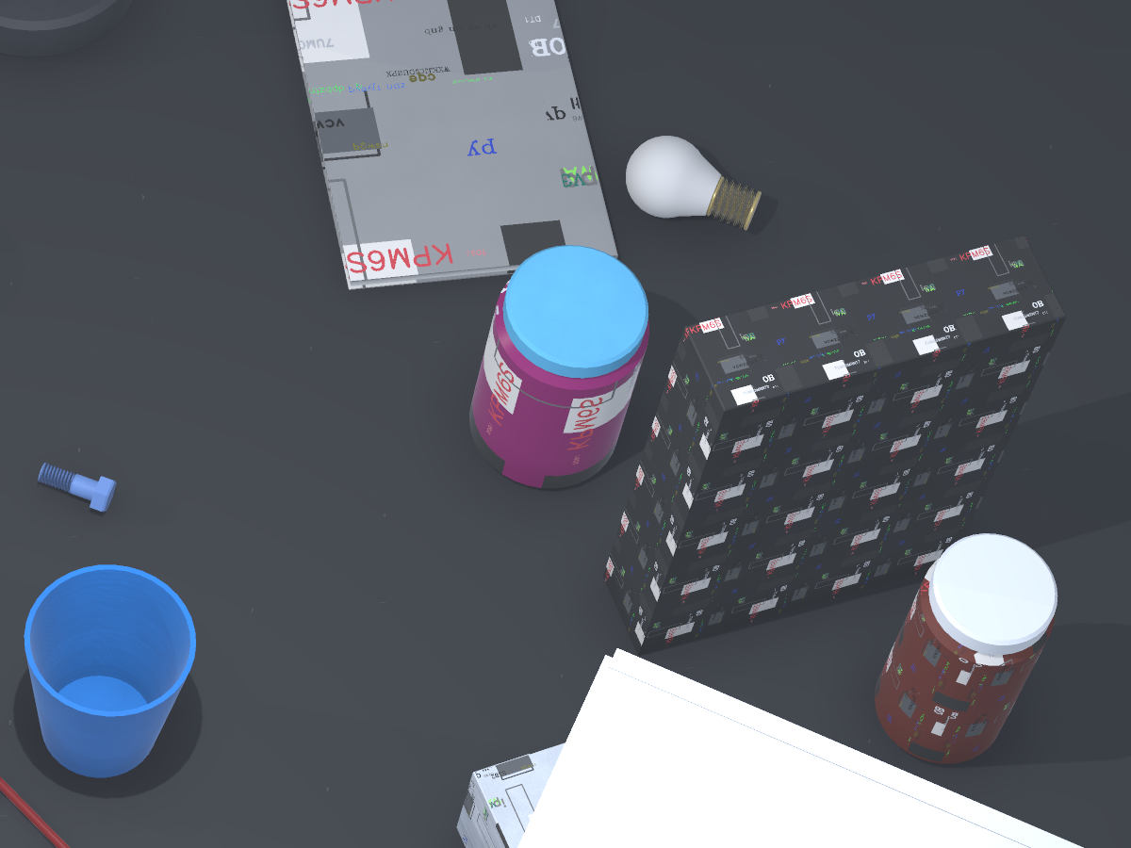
### In the actual world, the spot at (891,717) is how far from the jar at (560,366)?
0.3 m

### Let me check the distance from the cup at (106,665) to the bulb at (683,183).
0.5 m

### Report the depth value at the bulb at (683,183).
2.6 m

### what is distance between the spot at (956,537) and the spot at (399,250)
0.4 m

### Quick one: depth of the spot at (399,250)?
2.6 m

### Checking: how far is the jar at (560,366) from my camera right now?
2.4 m

